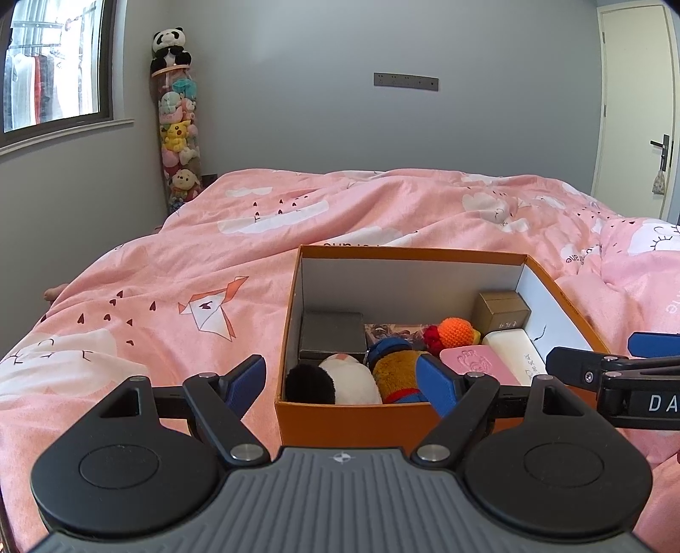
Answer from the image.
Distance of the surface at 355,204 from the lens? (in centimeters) 61 centimeters.
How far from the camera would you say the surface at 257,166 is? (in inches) 79 inches.
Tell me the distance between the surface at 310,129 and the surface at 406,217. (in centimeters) 161 centimeters.
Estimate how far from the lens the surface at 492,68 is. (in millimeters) 1622 millimeters.
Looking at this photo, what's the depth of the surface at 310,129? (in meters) 1.90 meters.
